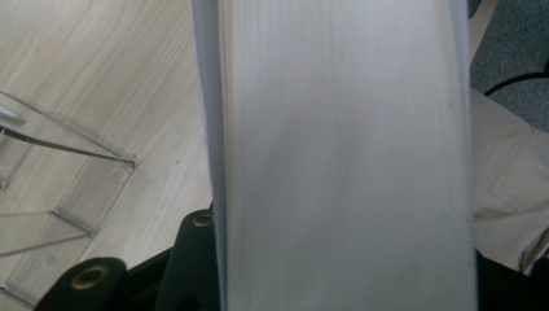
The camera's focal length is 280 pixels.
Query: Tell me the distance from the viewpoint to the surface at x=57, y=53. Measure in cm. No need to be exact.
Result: 30 centimetres
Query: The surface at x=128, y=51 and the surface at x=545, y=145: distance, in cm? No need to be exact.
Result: 55 centimetres
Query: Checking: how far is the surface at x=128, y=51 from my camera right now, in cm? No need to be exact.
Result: 30 centimetres
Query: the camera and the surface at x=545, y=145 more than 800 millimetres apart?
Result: no
